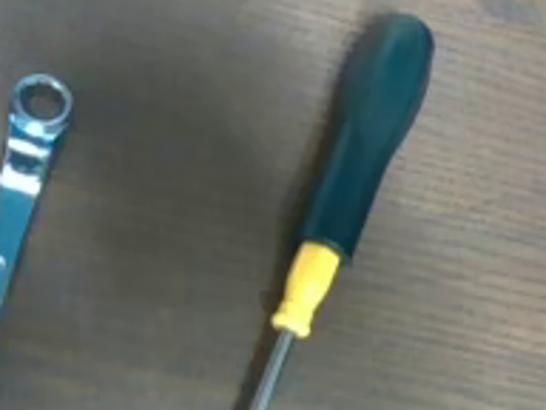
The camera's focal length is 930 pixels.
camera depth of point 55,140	249 mm.
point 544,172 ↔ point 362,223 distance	71 mm.
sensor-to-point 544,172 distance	289 mm.
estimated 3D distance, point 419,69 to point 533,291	73 mm.
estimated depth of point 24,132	238 mm.
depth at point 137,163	254 mm.
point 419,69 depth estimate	268 mm.
